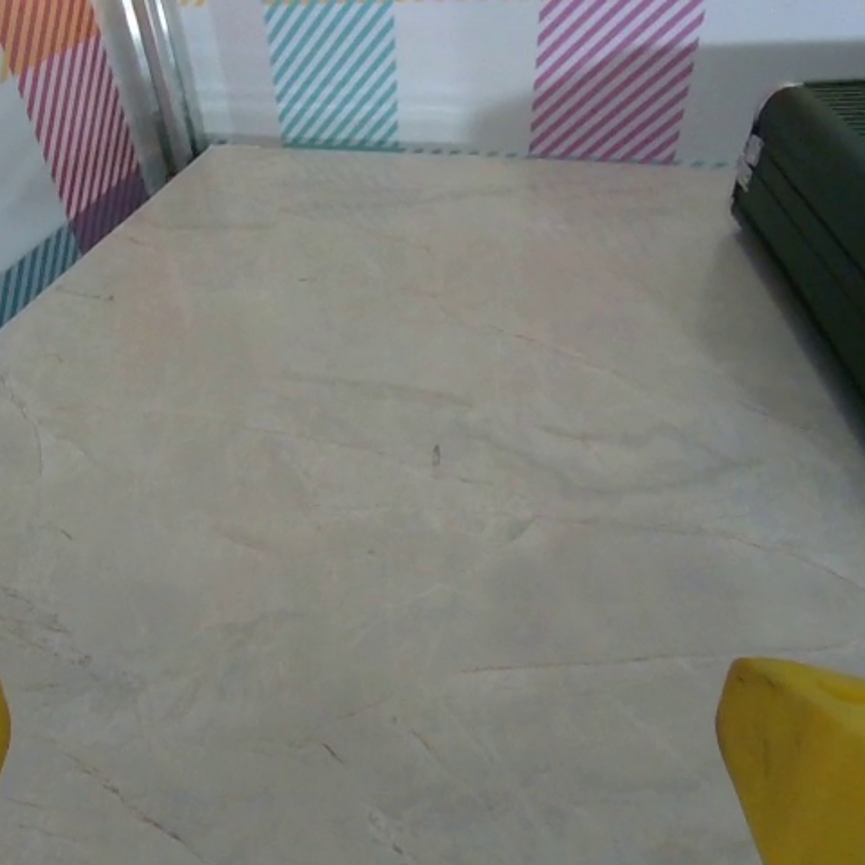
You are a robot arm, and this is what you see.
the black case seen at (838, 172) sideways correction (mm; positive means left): -173
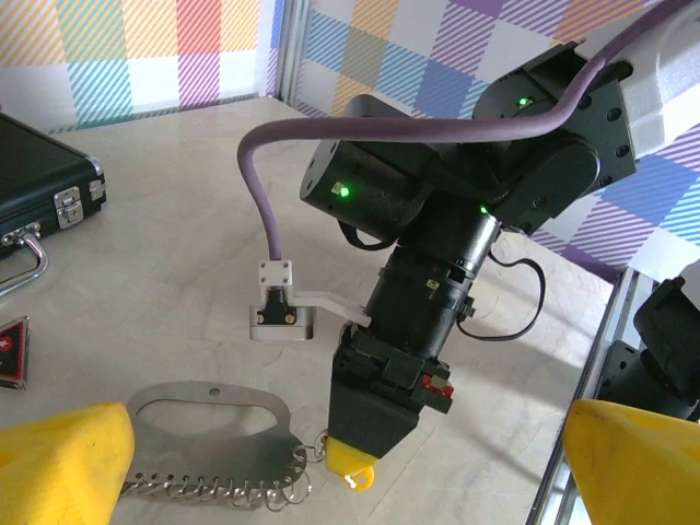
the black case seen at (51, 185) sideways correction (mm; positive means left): 277
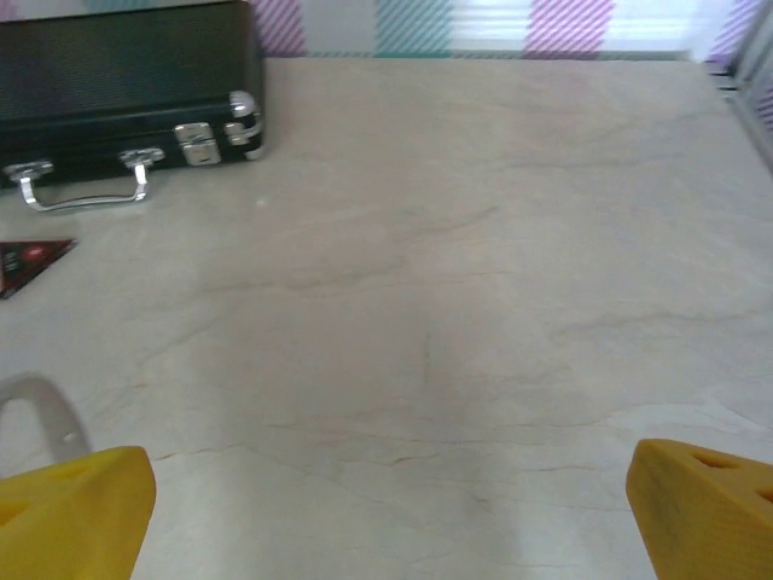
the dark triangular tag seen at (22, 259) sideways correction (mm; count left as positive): 285
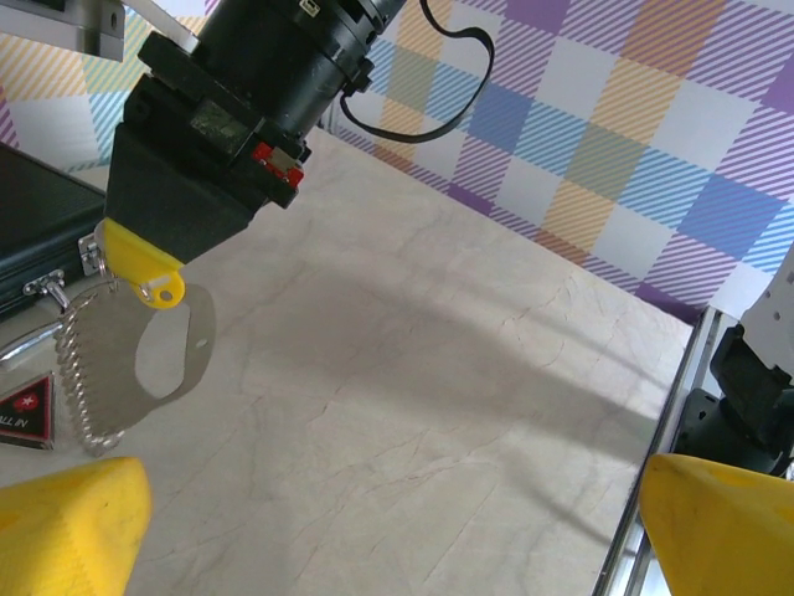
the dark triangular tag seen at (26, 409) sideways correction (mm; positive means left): 260
